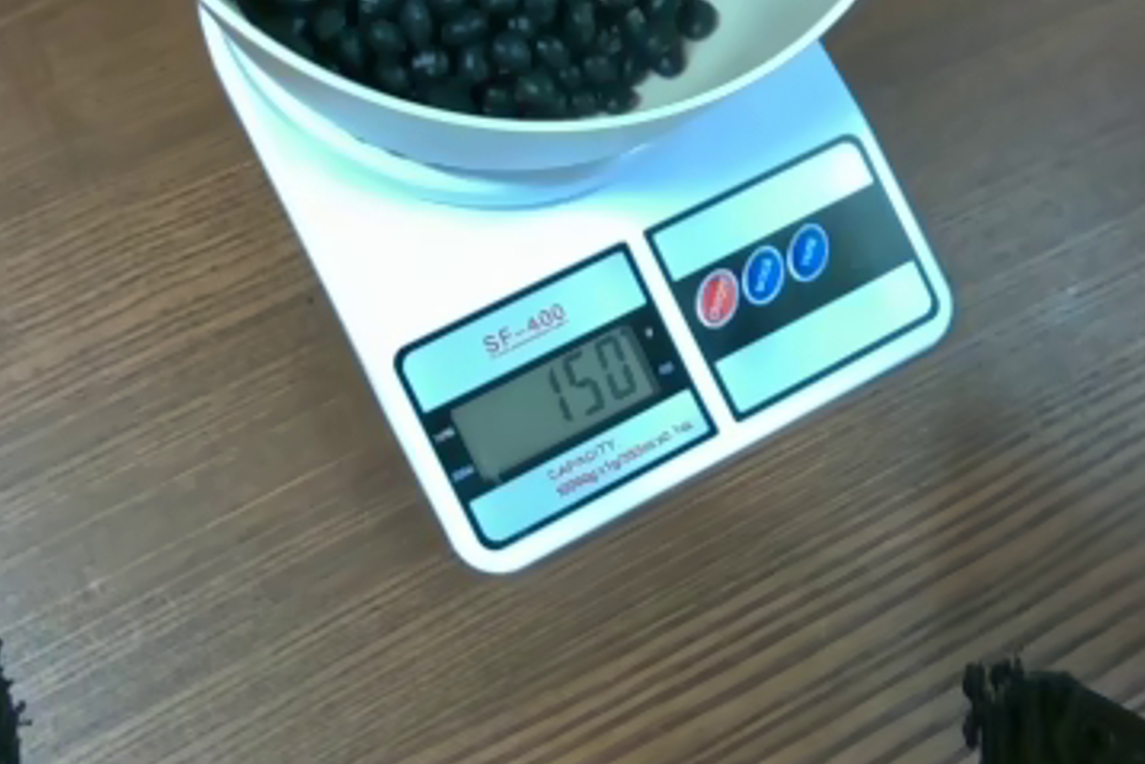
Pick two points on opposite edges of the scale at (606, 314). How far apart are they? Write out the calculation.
Actual size ≈ 15.0 cm
Edge pixels: (336, 305), (825, 61)
Size in the image = √((825 - 336)² + (305 - 61)²) = 546 px
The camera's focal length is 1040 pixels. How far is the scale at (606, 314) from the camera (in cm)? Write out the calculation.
Depth = focal length × actual size / size in the image = 1040 × 15.0 / 546 = 28.6 cm
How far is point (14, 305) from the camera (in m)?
0.271
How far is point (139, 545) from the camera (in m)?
0.263
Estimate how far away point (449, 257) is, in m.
0.263
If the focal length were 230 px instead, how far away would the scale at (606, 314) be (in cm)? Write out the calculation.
Depth = focal length × actual size / size in the image = 230 × 15.0 / 546 = 6.3 cm
